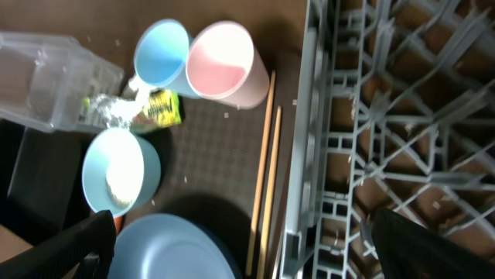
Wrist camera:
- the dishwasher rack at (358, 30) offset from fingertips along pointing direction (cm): 21.7
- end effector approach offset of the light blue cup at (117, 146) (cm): 25.2
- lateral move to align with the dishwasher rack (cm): right: 11.9
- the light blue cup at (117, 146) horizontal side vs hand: left
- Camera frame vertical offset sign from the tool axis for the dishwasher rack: up
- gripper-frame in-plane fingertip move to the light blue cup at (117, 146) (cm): left: 18.6, then down: 9.1
